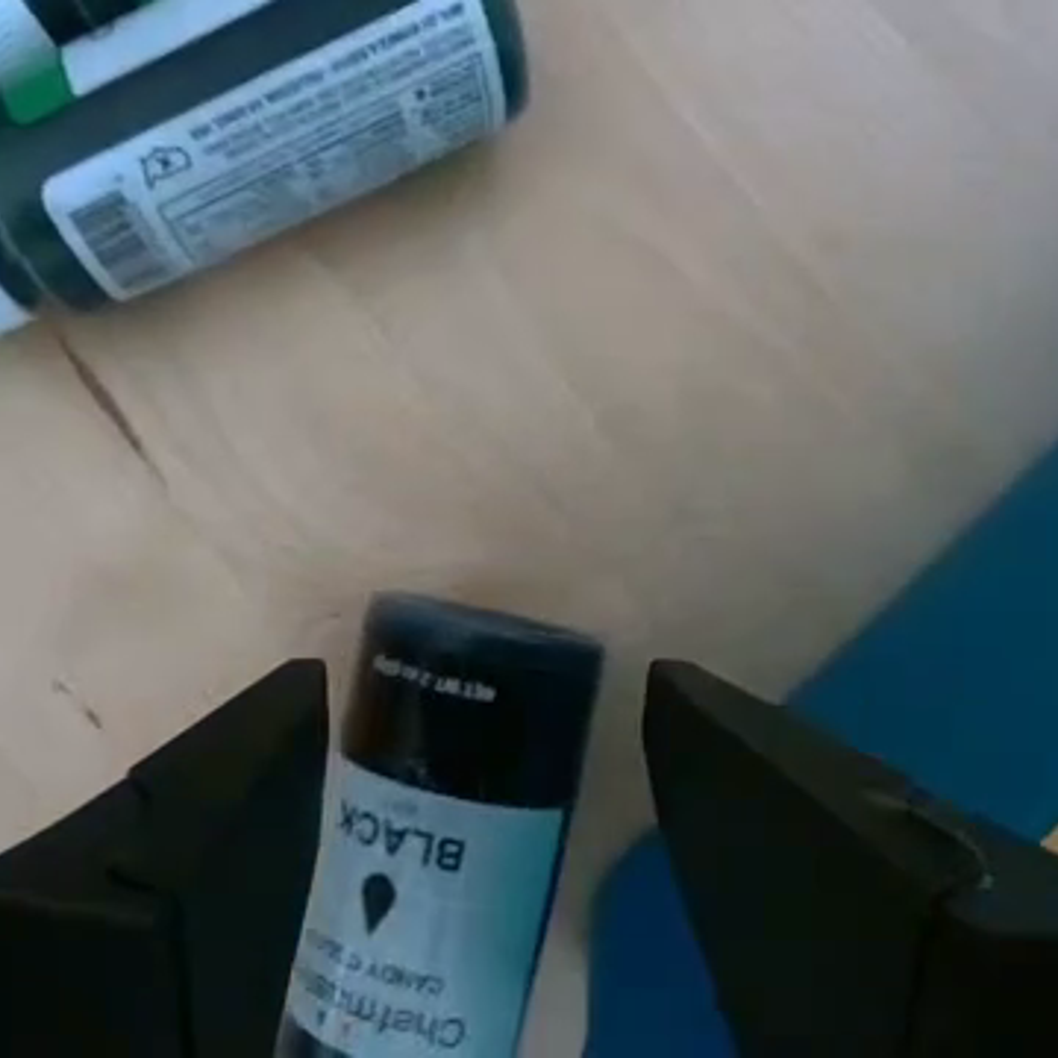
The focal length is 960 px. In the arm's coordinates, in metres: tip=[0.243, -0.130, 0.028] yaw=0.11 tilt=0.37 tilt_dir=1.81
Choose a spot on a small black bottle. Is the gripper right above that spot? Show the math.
Small black bottle: pixel (448, 839)
Where the gripper would land: (483, 697)
Offset right in the image ~ -0.005 m
Offset up in the image ~ -0.017 m
Image right, in the arm's axes = (cos(yaw), sin(yaw)) = (cos(0.11), sin(0.11)) = (0.994, 0.110)
Image up, in the arm's axes = (-sin(yaw), cos(yaw)) = (-0.110, 0.994)
Move = offset right * image right + offset up * image up = -0.005 * (0.994, 0.110) + (-0.017) * (-0.110, 0.994) = (-0.003, -0.017) m
Target = tip + move = (0.243, -0.130) + (-0.003, -0.017) = (0.240, -0.147) m
Distance to move = sqrt((-0.003)**2 + (-0.017)**2) = 0.017 m
Lined up (within 0.02 m)? 0.017 < 0.02, so yes
